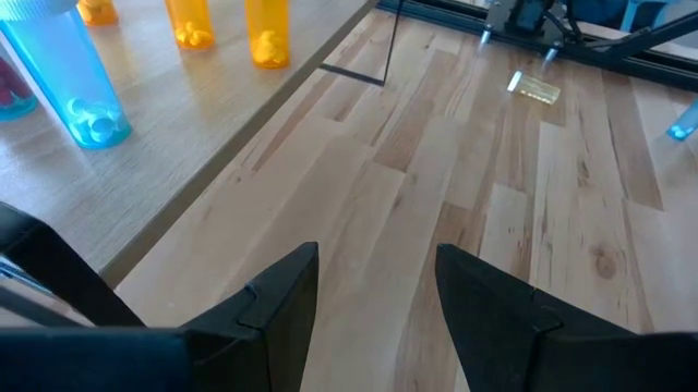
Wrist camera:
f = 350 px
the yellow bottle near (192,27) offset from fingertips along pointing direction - 132 mm
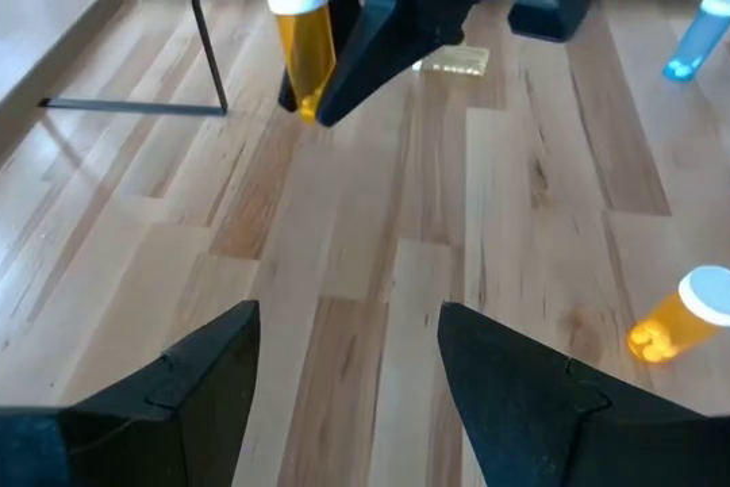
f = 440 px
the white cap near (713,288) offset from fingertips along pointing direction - 77 mm
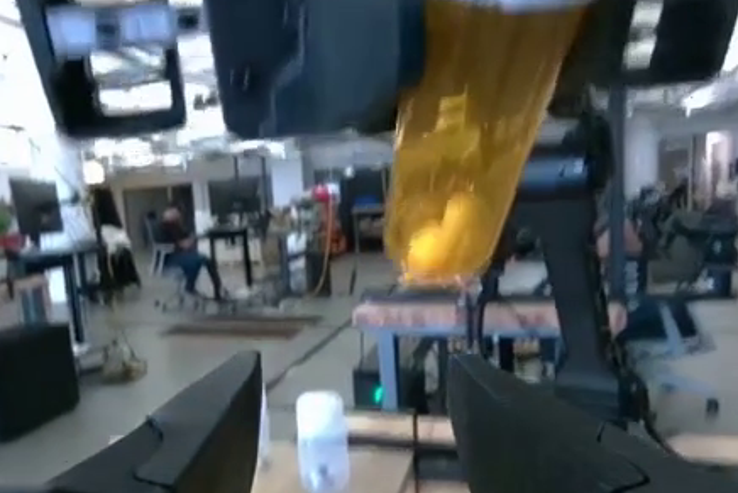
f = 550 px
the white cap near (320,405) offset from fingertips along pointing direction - 237 mm
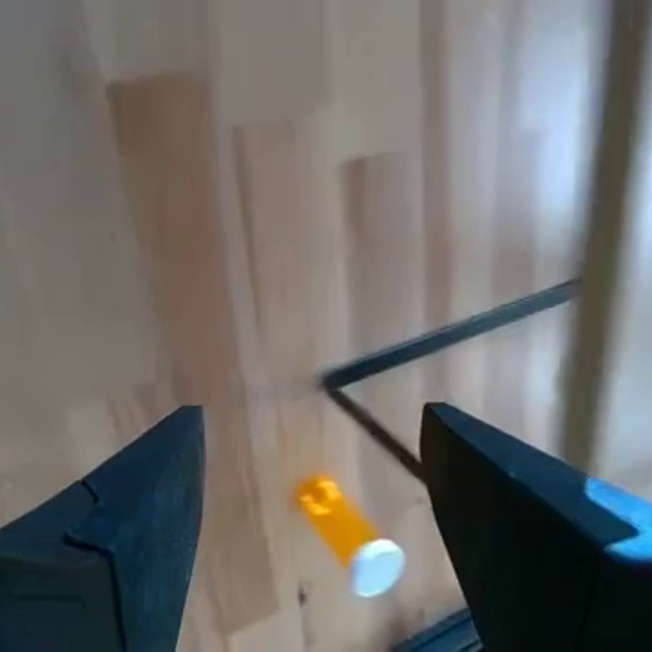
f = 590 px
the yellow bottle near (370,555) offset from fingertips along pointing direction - 109 mm
